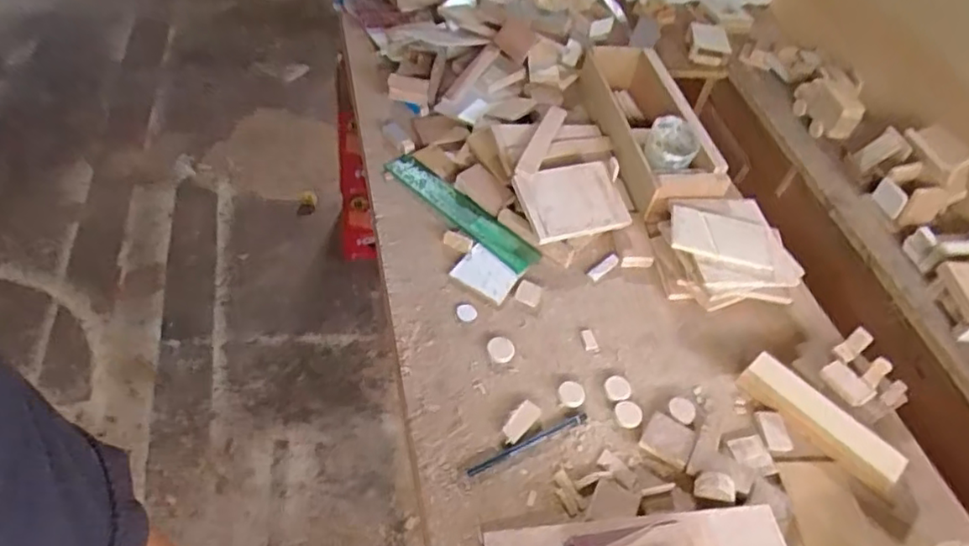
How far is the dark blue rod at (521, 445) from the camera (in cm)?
61.5
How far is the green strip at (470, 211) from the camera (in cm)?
81.4
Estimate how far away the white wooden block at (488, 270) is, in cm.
76.9
